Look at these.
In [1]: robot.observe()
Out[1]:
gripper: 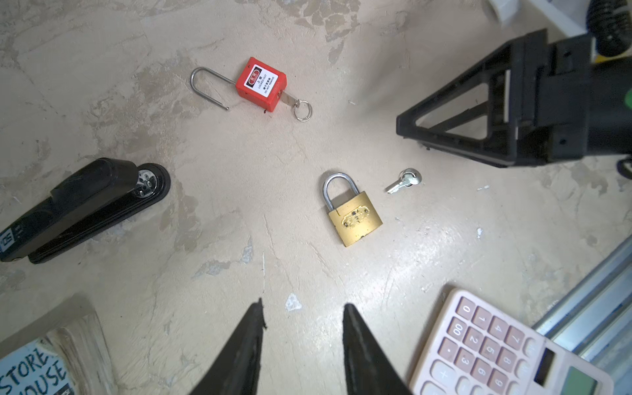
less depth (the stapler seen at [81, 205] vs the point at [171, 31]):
The stapler seen at [81, 205].
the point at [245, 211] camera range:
250 mm.
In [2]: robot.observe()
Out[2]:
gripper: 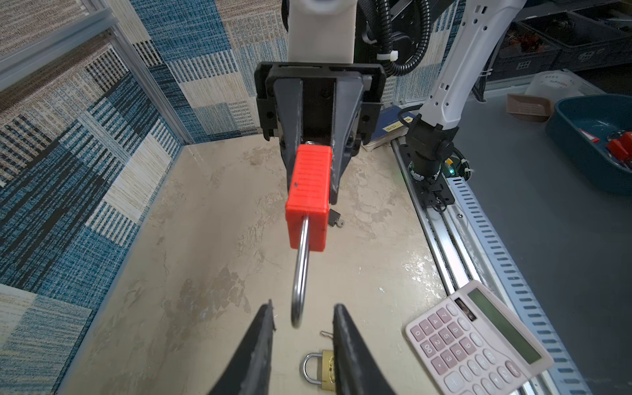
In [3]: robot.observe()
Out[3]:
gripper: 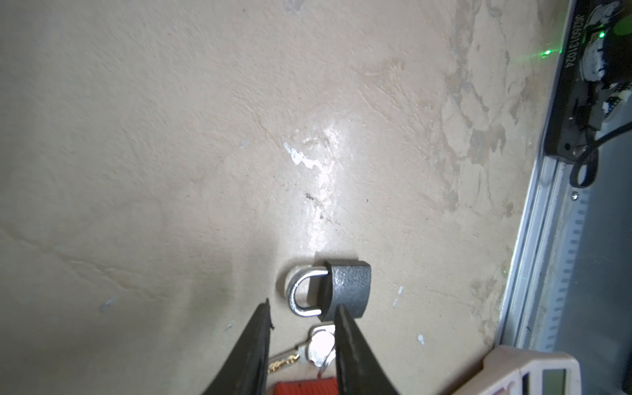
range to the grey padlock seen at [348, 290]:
127 mm.
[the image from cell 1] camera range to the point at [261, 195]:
252 mm.
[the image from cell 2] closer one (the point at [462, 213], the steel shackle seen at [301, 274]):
The steel shackle seen at [301, 274].
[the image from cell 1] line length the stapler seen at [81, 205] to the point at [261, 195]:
156 mm.
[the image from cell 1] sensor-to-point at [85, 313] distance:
233 mm.
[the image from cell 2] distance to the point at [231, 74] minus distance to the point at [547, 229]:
273 mm.
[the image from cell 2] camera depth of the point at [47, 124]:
460 mm.
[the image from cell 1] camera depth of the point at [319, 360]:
234 mm.
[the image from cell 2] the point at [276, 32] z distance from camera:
613 mm.
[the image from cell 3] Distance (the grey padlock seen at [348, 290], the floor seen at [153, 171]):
113 mm.
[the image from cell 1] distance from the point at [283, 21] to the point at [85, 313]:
382 mm.
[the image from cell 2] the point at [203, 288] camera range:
476 mm.
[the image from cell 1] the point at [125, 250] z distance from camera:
241 mm.
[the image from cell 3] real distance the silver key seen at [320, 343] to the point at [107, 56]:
170 mm.
